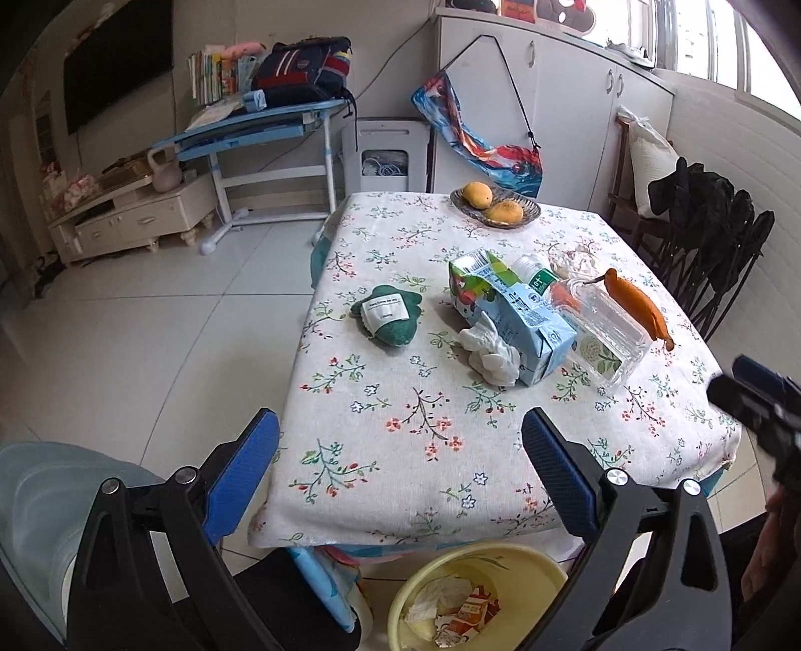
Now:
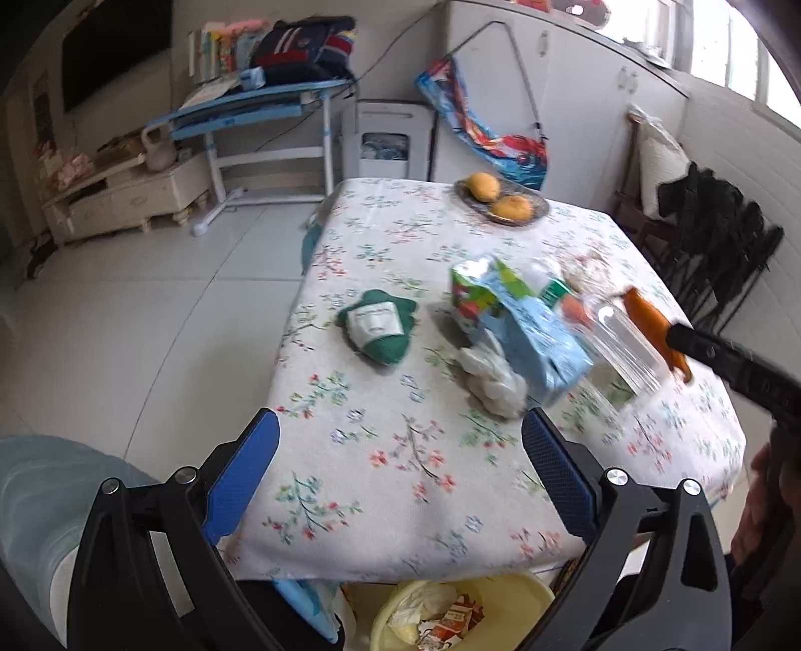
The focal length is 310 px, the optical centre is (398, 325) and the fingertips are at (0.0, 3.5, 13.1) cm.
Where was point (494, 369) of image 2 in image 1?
[490, 343]
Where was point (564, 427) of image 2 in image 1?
[559, 398]
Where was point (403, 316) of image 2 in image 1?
[410, 306]
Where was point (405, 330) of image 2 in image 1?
[412, 317]
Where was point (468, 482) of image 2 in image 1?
[473, 443]
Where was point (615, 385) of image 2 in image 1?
[602, 356]
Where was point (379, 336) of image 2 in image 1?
[390, 321]
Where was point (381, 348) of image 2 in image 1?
[392, 331]
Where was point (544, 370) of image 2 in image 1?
[534, 341]
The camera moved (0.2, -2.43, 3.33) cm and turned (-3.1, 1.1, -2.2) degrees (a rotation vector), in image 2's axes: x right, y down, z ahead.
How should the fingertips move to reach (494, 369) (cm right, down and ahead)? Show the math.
Same point in image 1: (490, 343)
Lens distortion: small
Without the rotation = (490, 343) rotated by (3.1, -1.1, 2.2) degrees = (483, 330)
Disparity in y = 330 - 369 = -39 px
Pixels from centre = 330 - 325 = 5 px
Depth = (focal length × move down - pixels from centre × move ahead) / disparity = (310 × (-2.43) - 5 × 3.33) / (-39) = (-753.3 - 16.65) / (-39) = -769.95 / (-39) = 19.7 cm
Right of the camera ≈ 6.4 cm
Down from the camera ≈ 3.0 cm
From the fingertips = (right, down, depth) - fingertips = (6.4, 3.0, 19.7) - (0.0, 3.5, 13.1) = (6.4, -0.5, 6.6) cm
Would closing now pinch that exact spot? no
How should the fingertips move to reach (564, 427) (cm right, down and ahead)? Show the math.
Same point in image 1: (559, 398)
Lens distortion: too large to triangulate
Estimated depth ≈ 19.5 cm
Right of the camera ≈ 12.2 cm
Down from the camera ≈ 7.5 cm
From the fingertips = (right, down, depth) - fingertips = (12.2, 7.5, 19.5) - (0.0, 3.5, 13.1) = (12.2, 4.0, 6.4) cm
Would closing now pinch that exact spot? no
